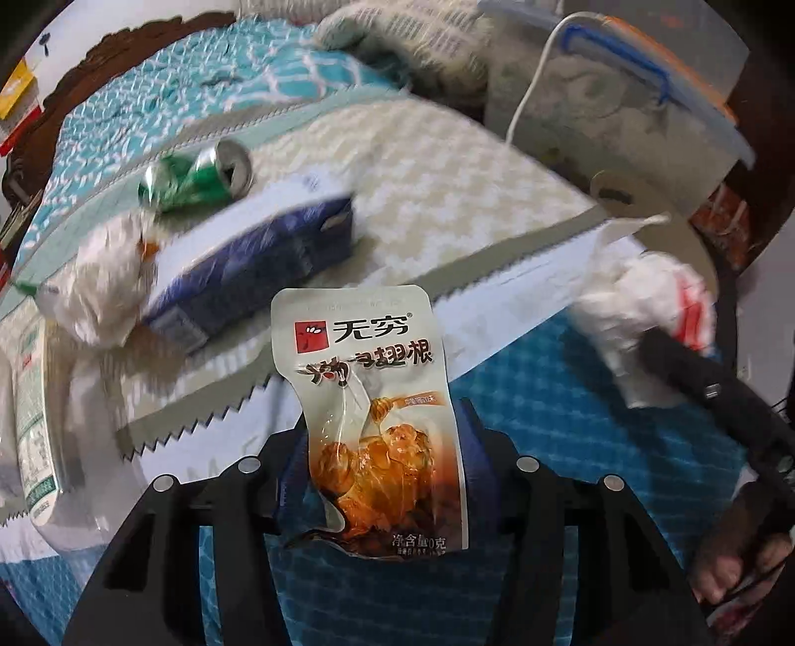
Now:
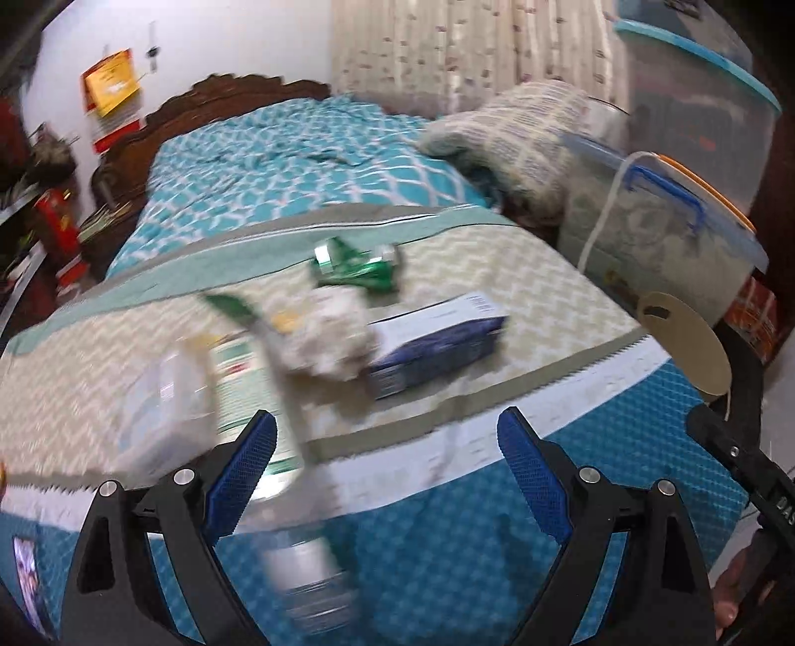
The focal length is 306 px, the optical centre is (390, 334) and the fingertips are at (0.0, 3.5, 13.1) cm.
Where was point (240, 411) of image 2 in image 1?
[26, 415]
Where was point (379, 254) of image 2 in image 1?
[202, 157]
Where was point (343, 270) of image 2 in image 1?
[172, 191]
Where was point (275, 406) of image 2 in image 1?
[43, 403]
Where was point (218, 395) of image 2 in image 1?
[17, 398]
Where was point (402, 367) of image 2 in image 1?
[185, 307]
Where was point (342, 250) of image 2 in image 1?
[176, 168]
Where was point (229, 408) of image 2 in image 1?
[21, 413]
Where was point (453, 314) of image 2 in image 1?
[262, 209]
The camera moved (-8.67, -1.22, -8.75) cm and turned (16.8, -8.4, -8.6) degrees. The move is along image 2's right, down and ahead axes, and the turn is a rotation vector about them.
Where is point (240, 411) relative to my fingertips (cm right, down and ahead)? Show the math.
In image 1: (26, 415)
Lens distortion: too large to triangulate
Depth ≈ 16.0 cm
Right of the camera ≈ -8.8 cm
Down from the camera ≈ 4.5 cm
From the fingertips = (right, down, depth) - fingertips = (-8.8, 4.5, 16.0) - (0.0, 3.5, 13.1) = (-8.8, 1.0, 2.9) cm
Between the fingers? no
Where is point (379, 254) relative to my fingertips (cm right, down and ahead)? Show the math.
In image 1: (202, 157)
Lens distortion: too large to triangulate
Depth ≈ 31.7 cm
Right of the camera = (x - centre x) × depth / focal length = (379 - 390) × 31.7 / 306 = -1.1 cm
Down from the camera = (y - centre y) × depth / focal length = (254 - 334) × 31.7 / 306 = -8.3 cm
From the fingertips = (right, down, depth) - fingertips = (-1.1, -8.3, 31.7) - (0.0, 3.5, 13.1) = (-1.1, -11.8, 18.6) cm
Between the fingers? no
